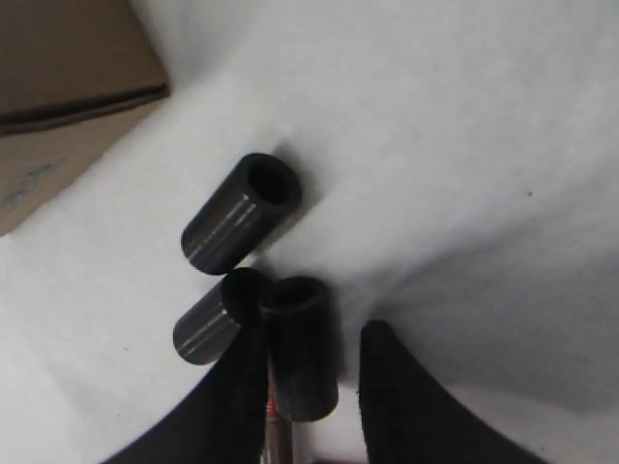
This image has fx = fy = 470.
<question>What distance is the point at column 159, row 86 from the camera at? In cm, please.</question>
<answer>About 12.7 centimetres.</answer>
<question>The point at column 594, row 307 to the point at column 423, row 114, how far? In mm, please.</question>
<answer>About 48 millimetres.</answer>
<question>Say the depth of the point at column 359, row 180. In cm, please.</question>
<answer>About 10.8 centimetres.</answer>
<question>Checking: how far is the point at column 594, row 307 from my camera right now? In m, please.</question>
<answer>About 0.088 metres.</answer>
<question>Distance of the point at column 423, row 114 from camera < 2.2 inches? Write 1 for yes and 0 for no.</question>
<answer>0</answer>
